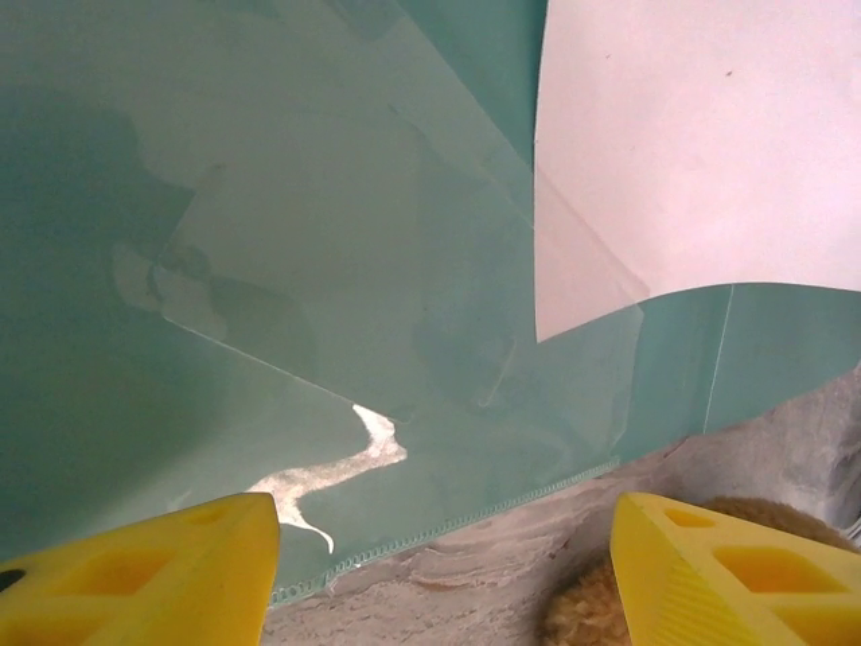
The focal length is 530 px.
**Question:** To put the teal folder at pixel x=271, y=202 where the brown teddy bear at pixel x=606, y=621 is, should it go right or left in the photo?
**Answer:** right

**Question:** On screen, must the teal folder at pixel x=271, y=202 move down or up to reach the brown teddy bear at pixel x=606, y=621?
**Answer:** down

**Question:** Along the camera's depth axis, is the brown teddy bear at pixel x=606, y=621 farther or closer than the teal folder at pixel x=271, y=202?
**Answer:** farther

